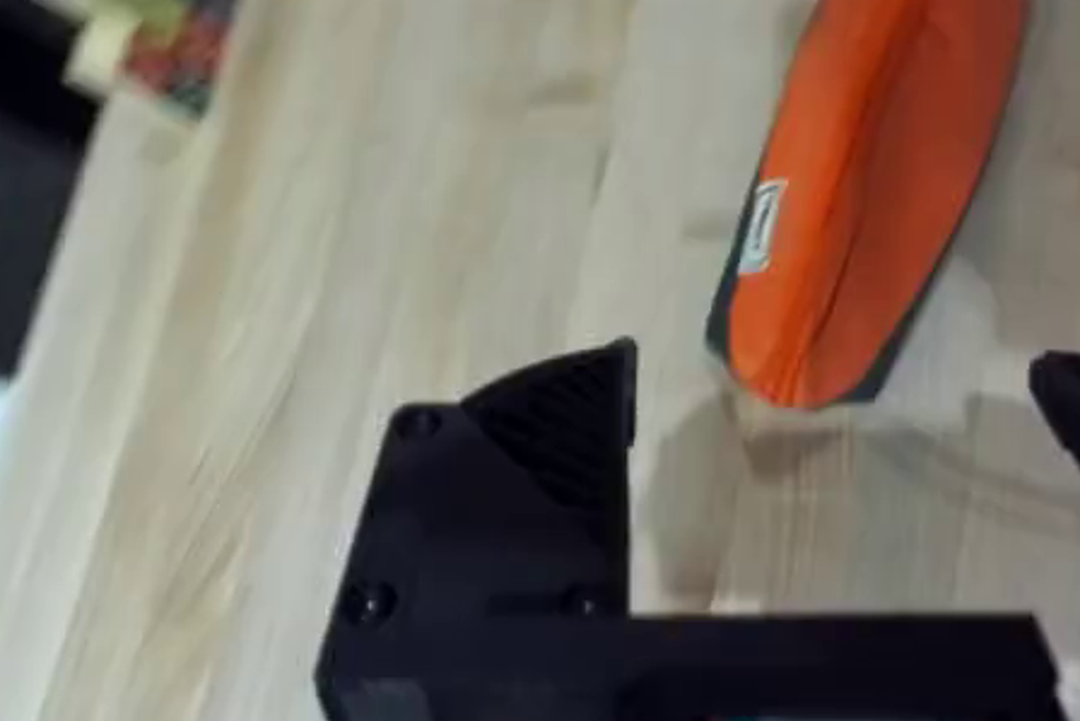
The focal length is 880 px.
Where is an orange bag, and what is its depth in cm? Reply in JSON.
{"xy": [897, 85], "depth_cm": 30.0}
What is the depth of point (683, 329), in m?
0.393
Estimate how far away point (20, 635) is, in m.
0.449
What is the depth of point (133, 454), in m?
0.455
